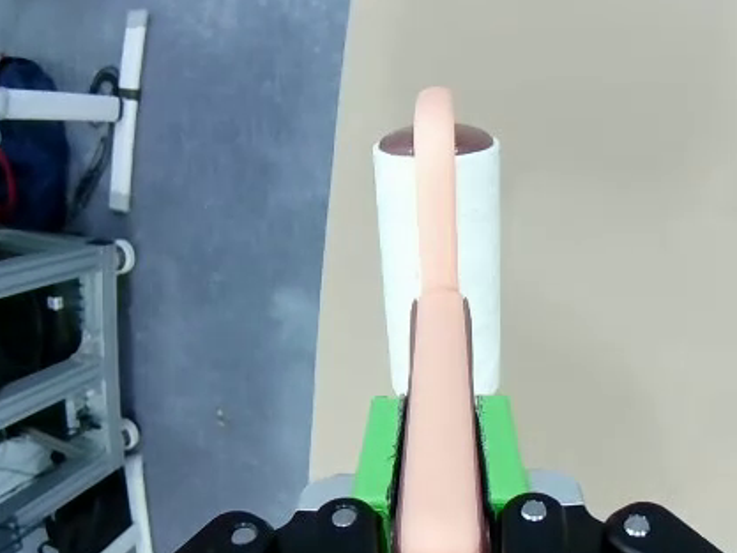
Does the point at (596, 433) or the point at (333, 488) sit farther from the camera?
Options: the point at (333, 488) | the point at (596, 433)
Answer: the point at (596, 433)
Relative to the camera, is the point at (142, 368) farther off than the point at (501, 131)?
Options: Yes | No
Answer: Yes
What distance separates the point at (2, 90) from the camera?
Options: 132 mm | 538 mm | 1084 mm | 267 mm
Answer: 1084 mm
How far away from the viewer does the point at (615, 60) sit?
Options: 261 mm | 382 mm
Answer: 382 mm
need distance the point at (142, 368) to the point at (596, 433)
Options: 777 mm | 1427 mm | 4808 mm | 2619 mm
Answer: 1427 mm
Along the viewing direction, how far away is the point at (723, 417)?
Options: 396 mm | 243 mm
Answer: 396 mm
